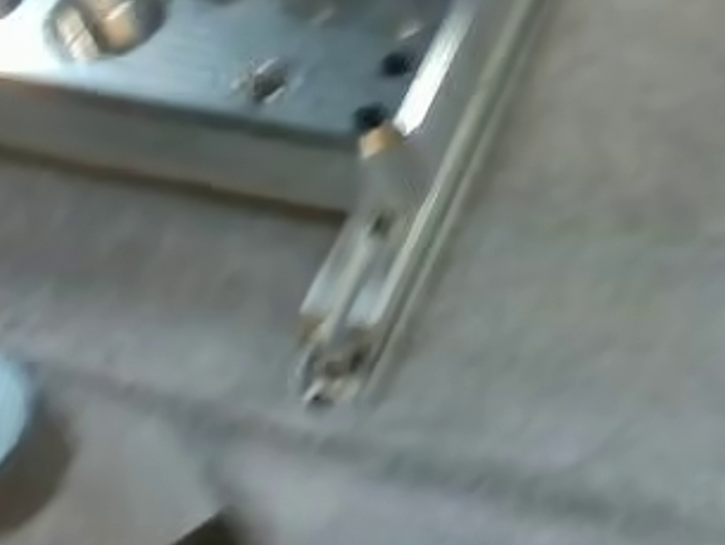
How far away does the spot at pixel [619, 434] sit from the point where this was shot? No need to be exact. approximately 0.42 meters
Say how far the spot at pixel [82, 60] is from the spot at pixel [155, 434]. No need to be exact. approximately 0.12 meters
How much distance separates the camera from the spot at pixel [336, 163]? No need to be exact. approximately 0.45 meters
Taking 0.2 meters as the threshold, is the spot at pixel [77, 303] beyond it from the camera? Write 1 for yes and 0 for no. 1
The spot at pixel [155, 434] is how far from the camera? No need to be exact. approximately 0.45 meters
Please report the distance between the lens and the spot at pixel [295, 158]. No need to be exact. approximately 0.45 meters
I'd like the distance from the camera to the spot at pixel [84, 543]. No need to be exact. approximately 0.43 meters
